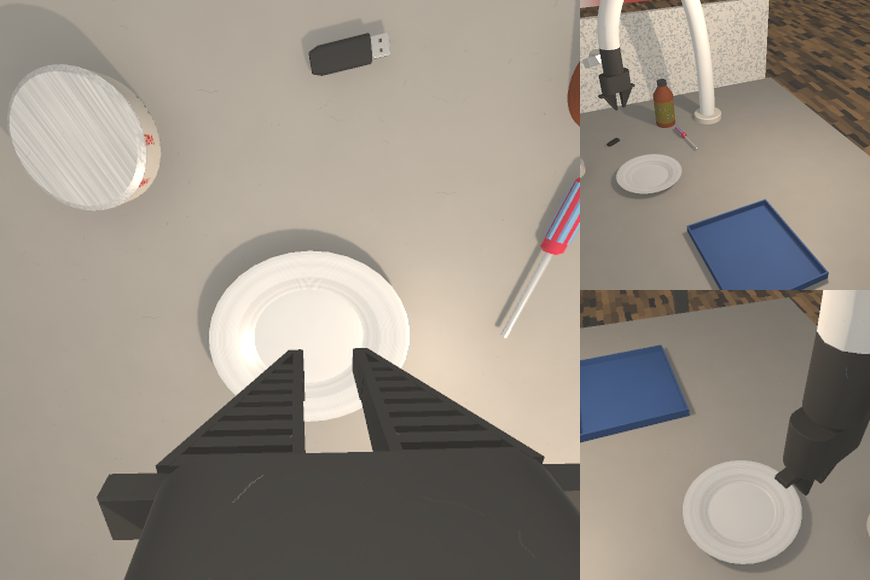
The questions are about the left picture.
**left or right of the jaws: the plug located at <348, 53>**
Right.

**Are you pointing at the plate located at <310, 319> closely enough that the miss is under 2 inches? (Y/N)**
N.

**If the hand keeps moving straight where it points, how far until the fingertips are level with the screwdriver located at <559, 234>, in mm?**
157 millimeters.

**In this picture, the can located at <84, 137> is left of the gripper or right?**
Left.

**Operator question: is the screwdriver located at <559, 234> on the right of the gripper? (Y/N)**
Y.

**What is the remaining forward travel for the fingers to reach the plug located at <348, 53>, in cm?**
16.1 centimeters.

